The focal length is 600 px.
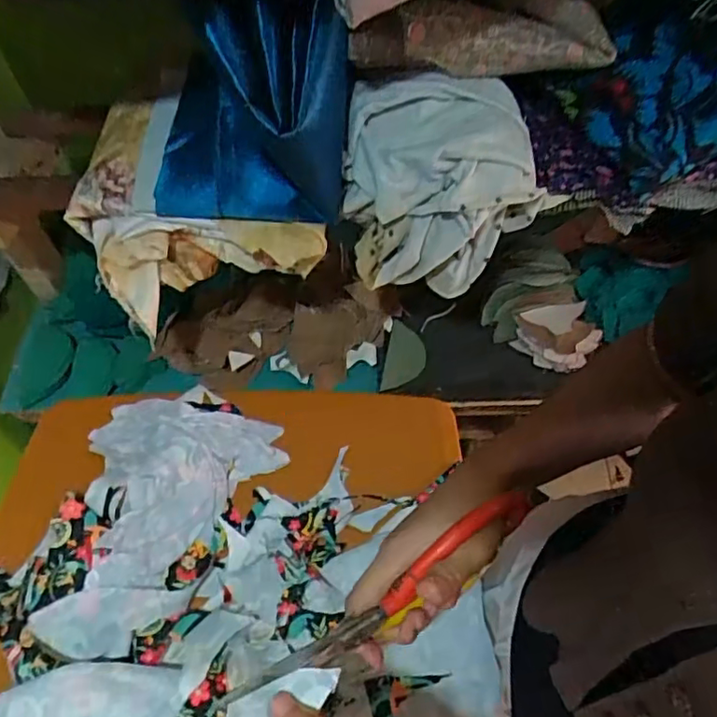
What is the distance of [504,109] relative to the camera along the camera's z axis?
566 mm

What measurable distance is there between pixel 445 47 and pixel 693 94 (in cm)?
22.6

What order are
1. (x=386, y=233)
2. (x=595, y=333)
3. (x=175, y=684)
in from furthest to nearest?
(x=595, y=333) → (x=386, y=233) → (x=175, y=684)

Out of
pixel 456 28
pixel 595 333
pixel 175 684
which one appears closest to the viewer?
pixel 175 684

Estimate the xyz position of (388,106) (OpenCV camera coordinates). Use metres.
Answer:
(0.028, -0.236, 0.567)

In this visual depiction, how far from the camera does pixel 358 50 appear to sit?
55.8 centimetres

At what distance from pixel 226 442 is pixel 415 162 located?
0.34m

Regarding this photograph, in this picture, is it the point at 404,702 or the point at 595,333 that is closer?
the point at 404,702

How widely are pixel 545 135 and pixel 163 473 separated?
20.00 inches

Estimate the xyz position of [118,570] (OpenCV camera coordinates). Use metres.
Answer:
(-0.221, 0.195, 0.556)

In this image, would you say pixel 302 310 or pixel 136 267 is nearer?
pixel 136 267

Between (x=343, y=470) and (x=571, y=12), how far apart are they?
0.48 m

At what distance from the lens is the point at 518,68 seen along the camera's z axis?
574 millimetres

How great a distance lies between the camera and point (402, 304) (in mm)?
817

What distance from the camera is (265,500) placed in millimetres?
602

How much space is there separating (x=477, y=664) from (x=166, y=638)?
0.26 m

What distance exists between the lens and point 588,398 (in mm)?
409

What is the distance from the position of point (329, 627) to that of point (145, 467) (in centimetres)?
24.4

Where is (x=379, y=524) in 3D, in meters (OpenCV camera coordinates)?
(0.020, 0.159, 0.580)

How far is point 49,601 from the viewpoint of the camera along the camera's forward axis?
0.53 m

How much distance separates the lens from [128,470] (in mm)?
616

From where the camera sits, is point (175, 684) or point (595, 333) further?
point (595, 333)

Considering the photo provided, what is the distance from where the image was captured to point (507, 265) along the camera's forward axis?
0.81m
